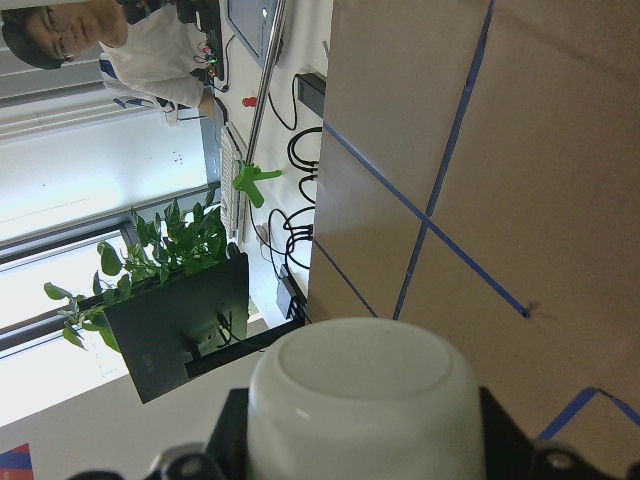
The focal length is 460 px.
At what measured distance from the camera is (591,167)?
1.175ft

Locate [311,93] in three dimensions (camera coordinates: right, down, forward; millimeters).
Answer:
(-24, -243, 781)

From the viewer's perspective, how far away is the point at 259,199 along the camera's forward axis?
3.596 ft

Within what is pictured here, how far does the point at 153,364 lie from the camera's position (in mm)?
1114

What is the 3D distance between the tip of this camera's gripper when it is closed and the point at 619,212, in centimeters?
29.6

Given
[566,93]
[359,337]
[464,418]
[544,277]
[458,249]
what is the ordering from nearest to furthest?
[464,418] < [359,337] < [566,93] < [544,277] < [458,249]

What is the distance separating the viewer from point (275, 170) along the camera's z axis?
43.20 inches

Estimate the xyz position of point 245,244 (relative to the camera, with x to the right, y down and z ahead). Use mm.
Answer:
(-260, 24, 1505)

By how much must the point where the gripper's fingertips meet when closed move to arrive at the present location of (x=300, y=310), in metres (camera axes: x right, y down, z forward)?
(-0.077, 0.134, 1.063)

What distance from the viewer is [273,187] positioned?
113.7 centimetres

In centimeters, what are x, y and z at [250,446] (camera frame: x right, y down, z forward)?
(-2.0, 5.5, 12.1)

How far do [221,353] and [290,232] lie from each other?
355 mm

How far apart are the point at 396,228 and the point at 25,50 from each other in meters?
1.168

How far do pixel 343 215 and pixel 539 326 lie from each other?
1.148ft

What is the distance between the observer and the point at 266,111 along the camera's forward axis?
40.75 inches

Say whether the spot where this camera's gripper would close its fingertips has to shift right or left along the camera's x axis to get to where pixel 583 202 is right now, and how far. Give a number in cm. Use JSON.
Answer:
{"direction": "right", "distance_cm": 19.8}

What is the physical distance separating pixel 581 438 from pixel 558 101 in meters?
0.328

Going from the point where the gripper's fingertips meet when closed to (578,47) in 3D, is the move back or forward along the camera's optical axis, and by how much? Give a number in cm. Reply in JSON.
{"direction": "forward", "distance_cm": 17.7}

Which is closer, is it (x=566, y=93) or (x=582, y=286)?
(x=566, y=93)

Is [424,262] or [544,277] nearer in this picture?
[544,277]

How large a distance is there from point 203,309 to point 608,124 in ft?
3.030

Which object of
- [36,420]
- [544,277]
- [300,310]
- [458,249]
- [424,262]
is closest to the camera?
[544,277]

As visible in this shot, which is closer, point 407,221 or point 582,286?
point 582,286

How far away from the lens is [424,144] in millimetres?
512

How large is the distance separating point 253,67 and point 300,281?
0.514 meters

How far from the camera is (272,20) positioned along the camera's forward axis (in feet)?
2.636

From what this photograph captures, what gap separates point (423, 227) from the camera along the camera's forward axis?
1.848 feet
